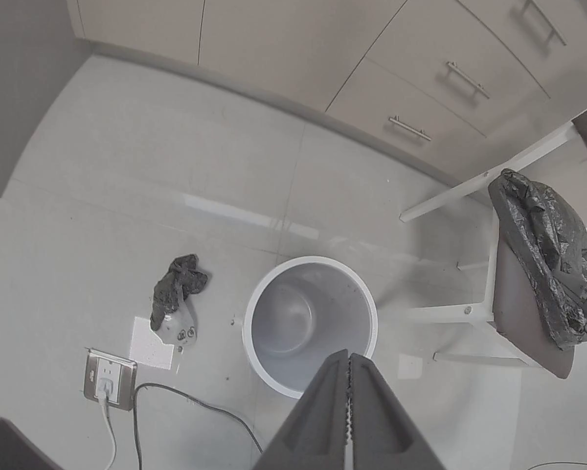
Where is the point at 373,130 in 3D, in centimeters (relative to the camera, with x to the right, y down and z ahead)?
(23.7, -32.1, 71.3)

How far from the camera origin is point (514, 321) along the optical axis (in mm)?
279

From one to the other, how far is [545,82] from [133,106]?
1.074 metres

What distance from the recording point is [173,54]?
56.5 cm

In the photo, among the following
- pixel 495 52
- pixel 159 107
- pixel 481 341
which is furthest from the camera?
pixel 481 341

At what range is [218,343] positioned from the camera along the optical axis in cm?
56.0

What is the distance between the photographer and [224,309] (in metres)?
0.587

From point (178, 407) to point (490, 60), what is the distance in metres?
1.032

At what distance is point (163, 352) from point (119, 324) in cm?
11.1

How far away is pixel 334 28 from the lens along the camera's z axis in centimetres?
43.7

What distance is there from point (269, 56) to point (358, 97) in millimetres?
254

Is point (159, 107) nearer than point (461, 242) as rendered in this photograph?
Yes

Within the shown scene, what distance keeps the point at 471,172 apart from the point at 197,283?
929 mm

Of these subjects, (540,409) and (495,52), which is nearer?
(495,52)

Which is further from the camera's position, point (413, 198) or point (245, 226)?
point (413, 198)

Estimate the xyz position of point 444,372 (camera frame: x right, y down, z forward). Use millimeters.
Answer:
(514, 499, 727)

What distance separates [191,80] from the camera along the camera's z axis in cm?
69.8

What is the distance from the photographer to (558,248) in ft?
0.969

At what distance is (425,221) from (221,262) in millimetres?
715

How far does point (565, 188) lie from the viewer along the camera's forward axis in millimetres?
625

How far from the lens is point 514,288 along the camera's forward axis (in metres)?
0.297

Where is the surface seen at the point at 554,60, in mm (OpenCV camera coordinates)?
(552, -391, 291)

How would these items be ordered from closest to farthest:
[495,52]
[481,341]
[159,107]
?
[495,52], [159,107], [481,341]
